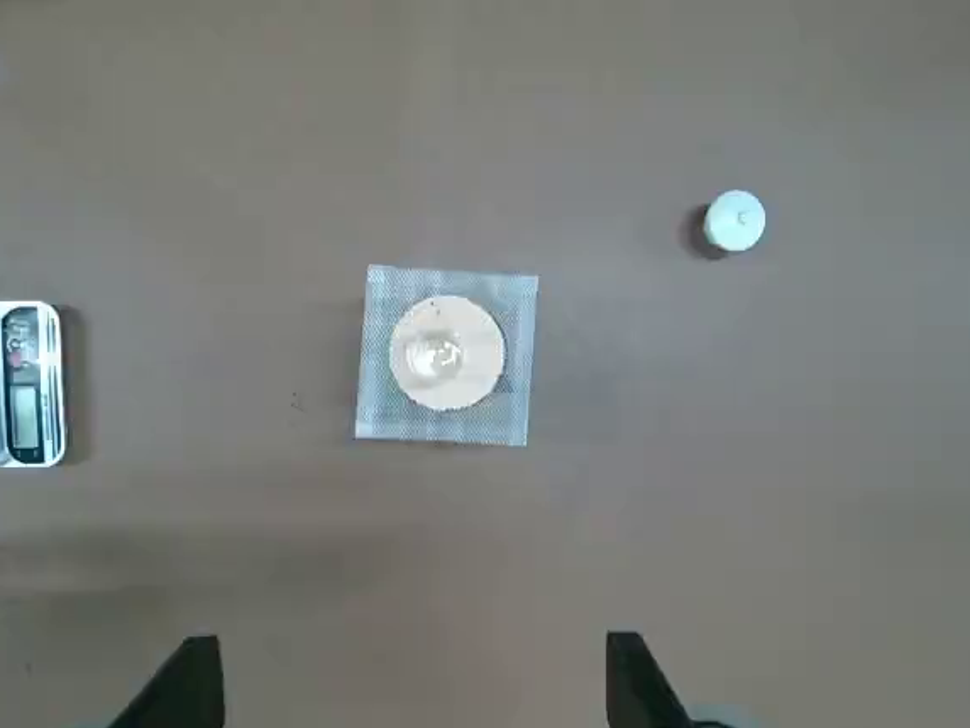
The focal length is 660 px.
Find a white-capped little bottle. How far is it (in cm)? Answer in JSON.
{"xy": [735, 220], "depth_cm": 56.3}
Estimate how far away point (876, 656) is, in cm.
62.1
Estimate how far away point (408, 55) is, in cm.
58.9
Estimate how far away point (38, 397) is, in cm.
58.1
